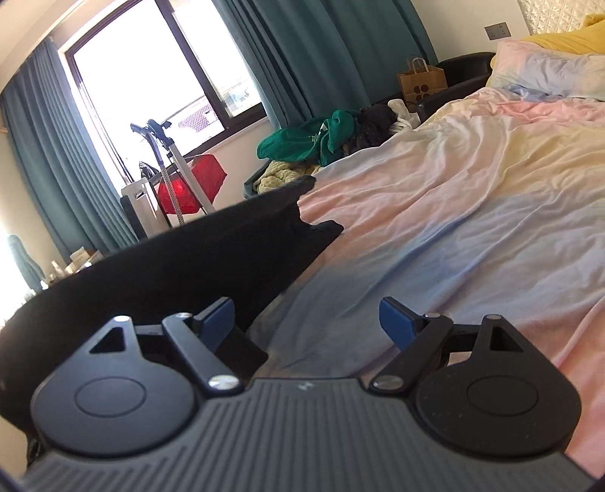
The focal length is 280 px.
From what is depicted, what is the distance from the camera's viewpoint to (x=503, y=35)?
94.9 centimetres

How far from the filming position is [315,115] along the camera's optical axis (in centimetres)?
163.1

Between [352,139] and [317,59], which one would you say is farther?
[317,59]

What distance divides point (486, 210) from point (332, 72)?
157.3 cm

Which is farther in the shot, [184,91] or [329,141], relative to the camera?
[184,91]

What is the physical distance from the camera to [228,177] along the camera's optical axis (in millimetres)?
1760

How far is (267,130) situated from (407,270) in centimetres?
161.5

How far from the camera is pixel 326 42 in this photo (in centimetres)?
148.7

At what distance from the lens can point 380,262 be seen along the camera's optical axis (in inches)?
14.04

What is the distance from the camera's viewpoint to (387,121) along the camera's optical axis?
1.276 meters

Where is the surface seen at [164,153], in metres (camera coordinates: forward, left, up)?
(1.186, 0.687, 0.390)

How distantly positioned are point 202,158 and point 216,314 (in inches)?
55.87

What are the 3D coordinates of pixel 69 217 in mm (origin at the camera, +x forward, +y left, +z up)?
(1506, 1736, 128)

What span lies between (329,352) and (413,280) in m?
0.122

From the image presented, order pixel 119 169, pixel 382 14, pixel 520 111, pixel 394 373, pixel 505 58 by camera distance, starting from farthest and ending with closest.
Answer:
pixel 119 169
pixel 382 14
pixel 505 58
pixel 520 111
pixel 394 373

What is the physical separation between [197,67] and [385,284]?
191.6 centimetres

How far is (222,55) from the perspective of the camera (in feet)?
5.116

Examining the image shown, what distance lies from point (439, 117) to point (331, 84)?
3.441ft

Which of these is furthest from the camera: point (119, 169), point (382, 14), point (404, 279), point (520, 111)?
point (119, 169)

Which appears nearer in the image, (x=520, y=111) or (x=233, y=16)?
(x=520, y=111)

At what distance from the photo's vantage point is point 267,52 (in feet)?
4.728

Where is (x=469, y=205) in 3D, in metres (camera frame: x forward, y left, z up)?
(0.363, -0.237, 0.043)

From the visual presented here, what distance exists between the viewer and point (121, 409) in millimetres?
40
